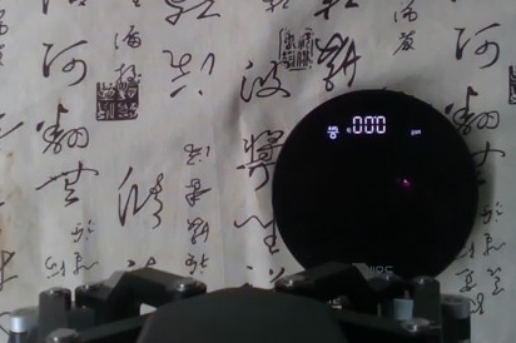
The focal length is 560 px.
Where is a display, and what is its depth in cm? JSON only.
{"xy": [376, 182], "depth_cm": 40.1}
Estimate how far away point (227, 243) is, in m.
0.42
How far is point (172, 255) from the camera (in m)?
0.42
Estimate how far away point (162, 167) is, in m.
0.42
